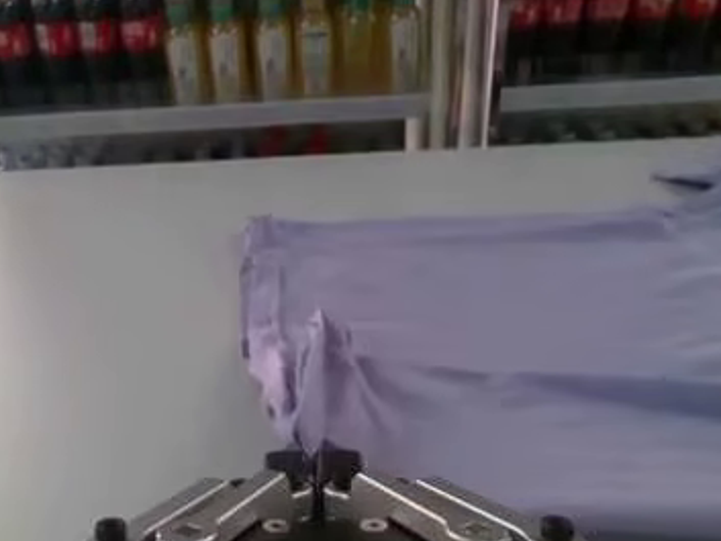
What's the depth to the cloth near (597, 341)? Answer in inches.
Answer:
Roughly 13.5 inches.
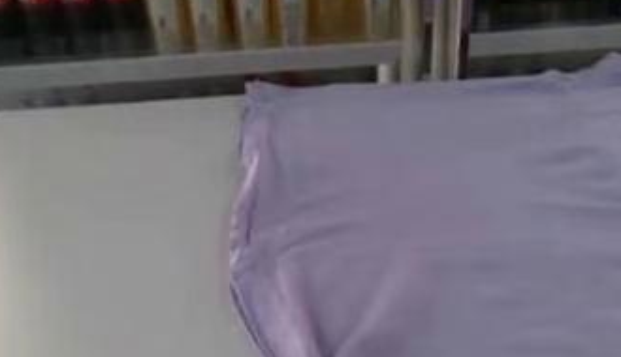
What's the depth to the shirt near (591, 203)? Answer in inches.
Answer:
Roughly 14.4 inches.
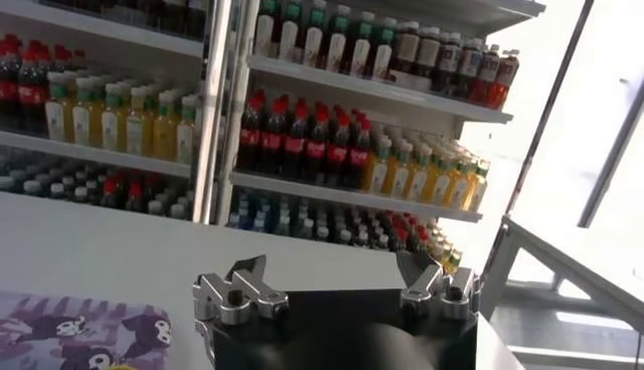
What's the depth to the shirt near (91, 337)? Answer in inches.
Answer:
Roughly 10.9 inches.
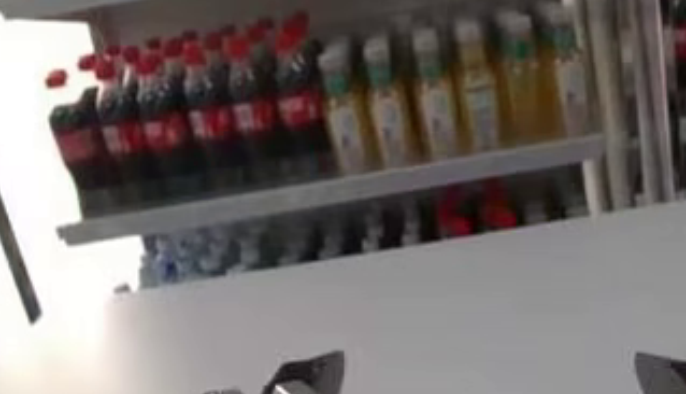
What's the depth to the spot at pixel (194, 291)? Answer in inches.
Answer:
Roughly 24.6 inches.
